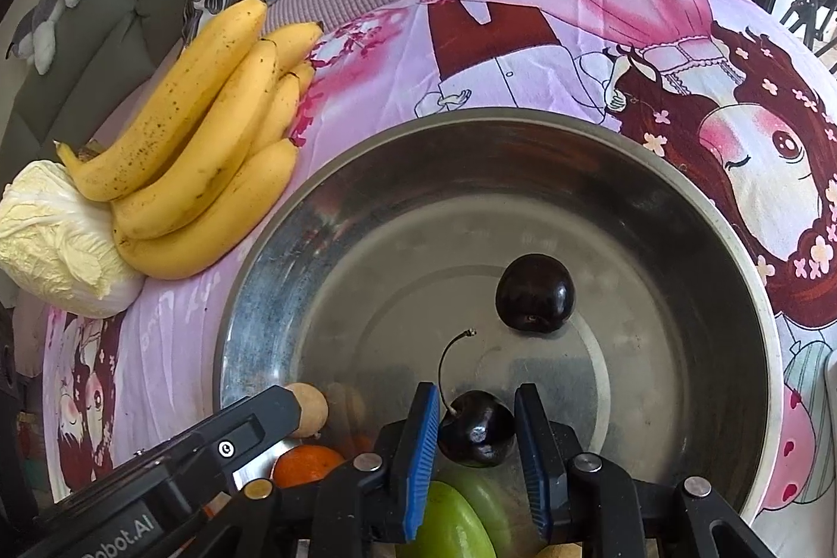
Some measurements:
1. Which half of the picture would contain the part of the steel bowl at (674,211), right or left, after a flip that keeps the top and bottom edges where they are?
left
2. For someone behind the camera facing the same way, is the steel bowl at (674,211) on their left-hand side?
no
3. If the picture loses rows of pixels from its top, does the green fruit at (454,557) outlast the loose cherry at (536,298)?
yes
